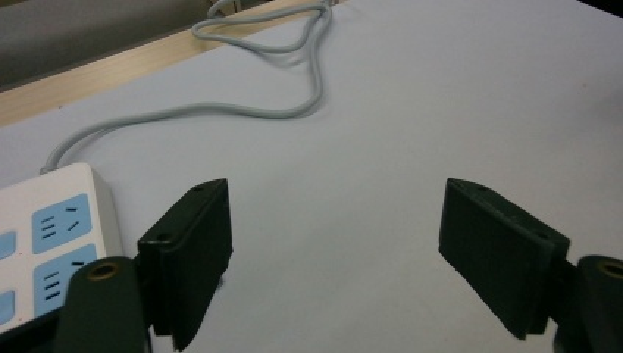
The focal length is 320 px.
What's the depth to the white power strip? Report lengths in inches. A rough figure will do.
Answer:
8
